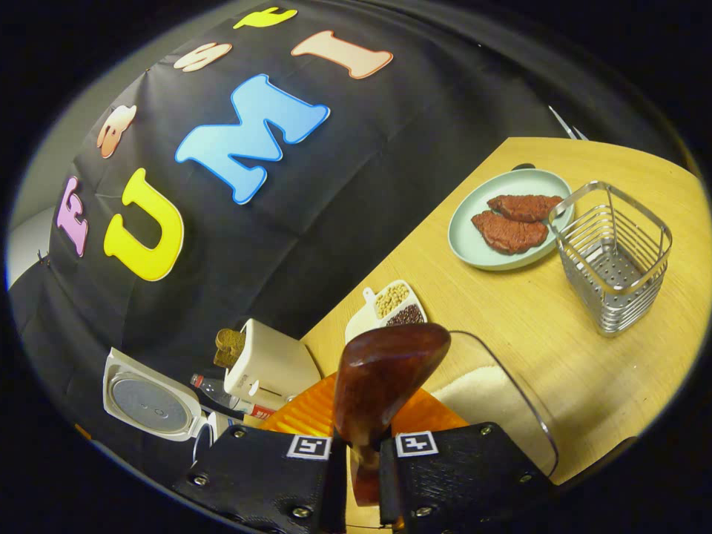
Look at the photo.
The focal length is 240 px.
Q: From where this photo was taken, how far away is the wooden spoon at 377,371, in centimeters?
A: The wooden spoon at 377,371 sits 5.9 centimeters from the camera.
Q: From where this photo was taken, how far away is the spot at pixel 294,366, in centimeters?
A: The spot at pixel 294,366 sits 36.6 centimeters from the camera.
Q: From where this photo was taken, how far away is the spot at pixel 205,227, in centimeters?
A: The spot at pixel 205,227 sits 52.7 centimeters from the camera.
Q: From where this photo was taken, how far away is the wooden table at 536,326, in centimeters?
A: The wooden table at 536,326 sits 18.7 centimeters from the camera.
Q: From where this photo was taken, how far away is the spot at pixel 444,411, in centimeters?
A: The spot at pixel 444,411 sits 8.6 centimeters from the camera.
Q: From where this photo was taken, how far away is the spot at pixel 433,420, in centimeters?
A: The spot at pixel 433,420 sits 8.0 centimeters from the camera.
